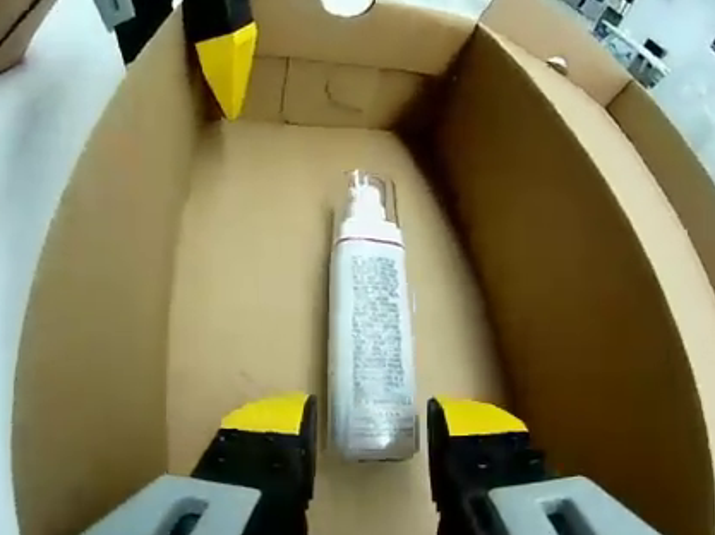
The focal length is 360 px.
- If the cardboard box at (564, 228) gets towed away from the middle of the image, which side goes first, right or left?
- right
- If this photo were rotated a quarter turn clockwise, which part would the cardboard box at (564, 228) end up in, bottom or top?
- bottom
